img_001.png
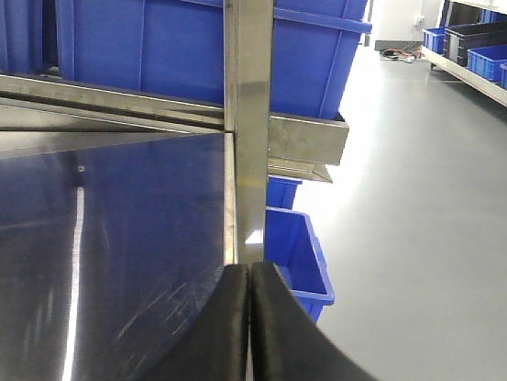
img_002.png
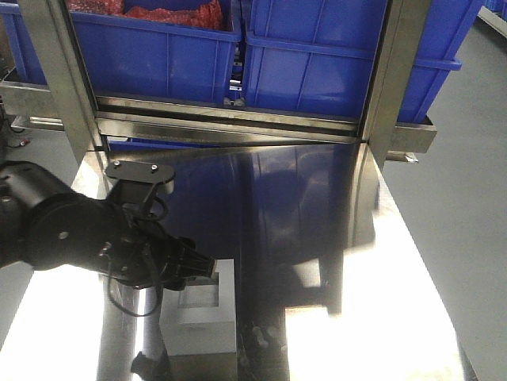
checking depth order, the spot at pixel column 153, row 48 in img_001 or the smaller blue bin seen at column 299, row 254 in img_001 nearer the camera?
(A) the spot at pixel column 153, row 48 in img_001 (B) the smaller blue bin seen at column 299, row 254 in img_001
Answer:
(A)
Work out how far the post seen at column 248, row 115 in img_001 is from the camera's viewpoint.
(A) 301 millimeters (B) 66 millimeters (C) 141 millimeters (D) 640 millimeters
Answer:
(D)
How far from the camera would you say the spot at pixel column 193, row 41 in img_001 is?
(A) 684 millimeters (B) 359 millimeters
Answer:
(A)
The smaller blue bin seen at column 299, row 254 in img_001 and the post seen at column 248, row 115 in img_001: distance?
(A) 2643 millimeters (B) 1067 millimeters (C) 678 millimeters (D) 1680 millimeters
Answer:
(C)
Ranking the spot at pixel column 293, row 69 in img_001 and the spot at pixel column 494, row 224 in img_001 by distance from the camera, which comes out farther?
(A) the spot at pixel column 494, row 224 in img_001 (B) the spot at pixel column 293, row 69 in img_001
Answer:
(A)
